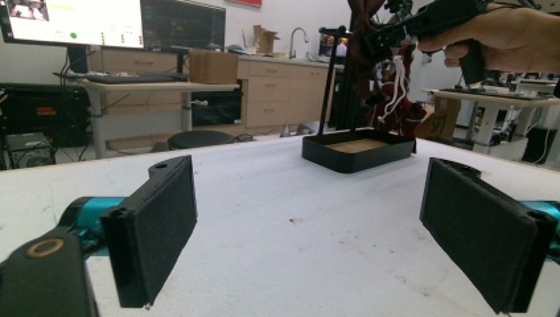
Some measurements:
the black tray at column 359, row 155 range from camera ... 39.3 centimeters
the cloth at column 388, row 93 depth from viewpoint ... 52.4 centimeters
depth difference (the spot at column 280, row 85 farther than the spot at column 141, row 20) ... 141.6 centimeters
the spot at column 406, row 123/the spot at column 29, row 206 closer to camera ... the spot at column 29, row 206
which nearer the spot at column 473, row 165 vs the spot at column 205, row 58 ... the spot at column 473, row 165
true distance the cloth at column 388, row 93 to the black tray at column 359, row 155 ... 19.6 centimeters
